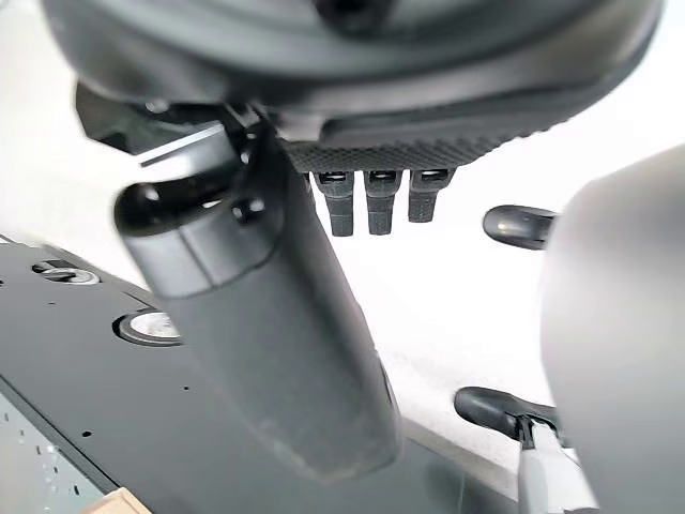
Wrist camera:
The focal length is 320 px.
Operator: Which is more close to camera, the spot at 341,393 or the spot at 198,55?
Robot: spot at 198,55
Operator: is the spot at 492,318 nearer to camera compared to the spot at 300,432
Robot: No.
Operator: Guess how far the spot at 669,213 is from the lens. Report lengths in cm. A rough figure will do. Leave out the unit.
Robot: 17
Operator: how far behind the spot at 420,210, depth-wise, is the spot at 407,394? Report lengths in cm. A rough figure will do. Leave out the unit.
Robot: 48
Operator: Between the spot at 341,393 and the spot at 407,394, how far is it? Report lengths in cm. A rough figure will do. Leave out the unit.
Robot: 61
